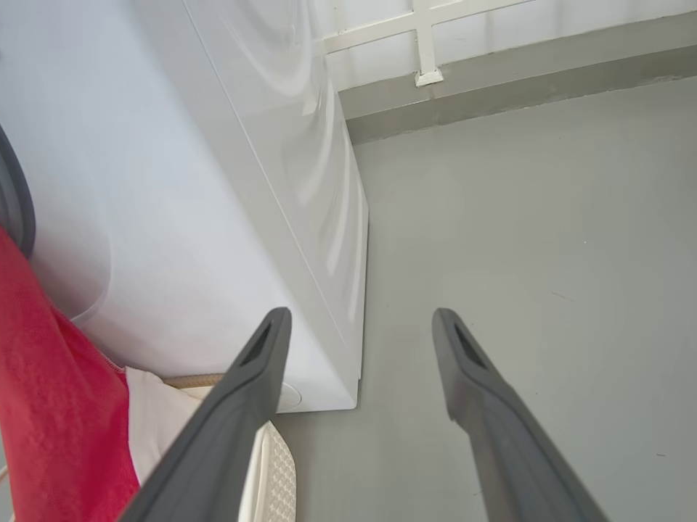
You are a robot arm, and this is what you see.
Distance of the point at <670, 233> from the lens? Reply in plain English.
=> It's roughly 45.1 cm from the lens.
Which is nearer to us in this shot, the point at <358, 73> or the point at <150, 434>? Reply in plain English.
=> Pretty sure it's the point at <150, 434>.
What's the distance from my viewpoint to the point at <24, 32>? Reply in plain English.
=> About 14.7 cm from the camera.
